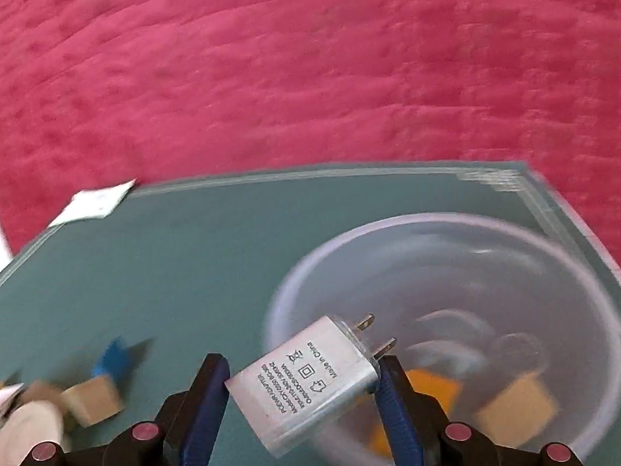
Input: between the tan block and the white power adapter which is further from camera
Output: The more distant is the tan block.
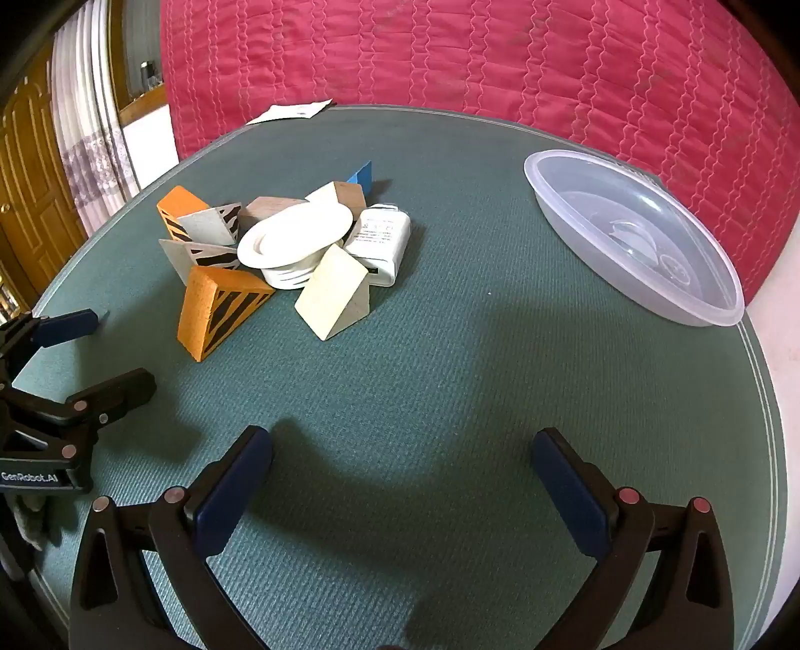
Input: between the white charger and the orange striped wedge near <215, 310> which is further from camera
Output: The more distant is the white charger.
